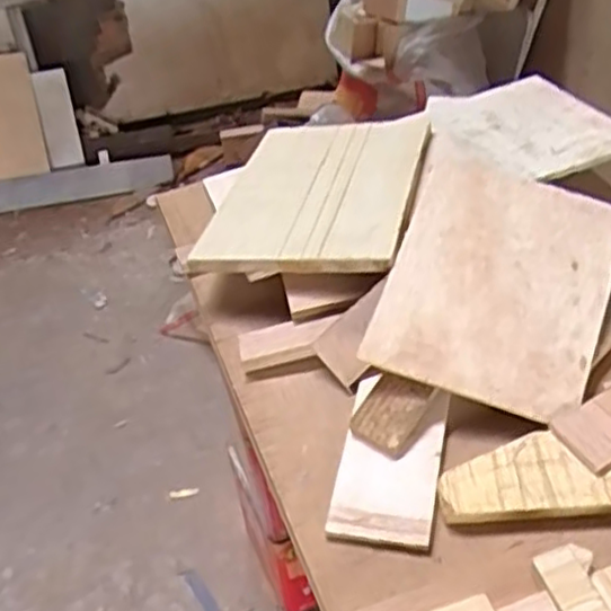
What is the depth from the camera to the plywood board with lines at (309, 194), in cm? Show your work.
Edge pixels: (190, 270), (426, 115)
True size across the view ≈ 34.2 cm
Apparent size = sqrt((426 - 190)^2 + (270 - 115)^2) = 282 px
Focal length ≈ 770 px
Depth = focal length * true size / apparent size = 770 * 34.2 / 282 = 93.4 cm
